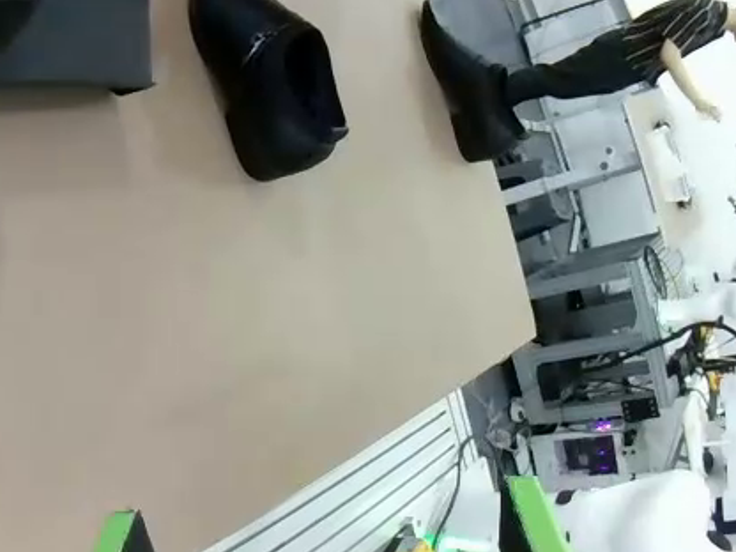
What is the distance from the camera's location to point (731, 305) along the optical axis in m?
2.333

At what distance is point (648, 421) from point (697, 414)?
0.981 ft

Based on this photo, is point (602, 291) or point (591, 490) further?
point (602, 291)

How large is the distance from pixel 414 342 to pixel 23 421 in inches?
18.85

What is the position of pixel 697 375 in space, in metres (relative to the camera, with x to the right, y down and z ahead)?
(1.411, 0.397, 2.477)

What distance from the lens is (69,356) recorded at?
1.397 feet

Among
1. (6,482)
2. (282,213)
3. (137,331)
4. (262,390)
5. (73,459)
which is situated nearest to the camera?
(6,482)

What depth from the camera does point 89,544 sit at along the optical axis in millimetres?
399

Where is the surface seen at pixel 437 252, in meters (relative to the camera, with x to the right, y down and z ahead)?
(0.092, -0.032, 0.847)

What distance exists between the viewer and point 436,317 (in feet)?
2.674

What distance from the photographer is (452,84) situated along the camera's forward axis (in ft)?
3.111

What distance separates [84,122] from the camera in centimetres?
47.2

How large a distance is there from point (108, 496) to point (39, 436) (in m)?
0.070

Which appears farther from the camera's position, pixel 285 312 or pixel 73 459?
pixel 285 312

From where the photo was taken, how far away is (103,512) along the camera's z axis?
0.415 m

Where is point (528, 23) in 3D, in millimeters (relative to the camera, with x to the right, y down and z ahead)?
(1228, -1917, 4550)

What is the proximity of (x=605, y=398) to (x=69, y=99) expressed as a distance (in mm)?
2631

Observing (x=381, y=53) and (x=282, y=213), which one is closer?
(x=282, y=213)

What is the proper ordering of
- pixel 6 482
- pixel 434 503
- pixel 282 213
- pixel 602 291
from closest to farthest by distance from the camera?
1. pixel 6 482
2. pixel 282 213
3. pixel 434 503
4. pixel 602 291

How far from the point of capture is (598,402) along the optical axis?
267.1 cm

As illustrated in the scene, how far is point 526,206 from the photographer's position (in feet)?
9.853

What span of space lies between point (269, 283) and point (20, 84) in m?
0.297

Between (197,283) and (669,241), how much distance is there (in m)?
2.339
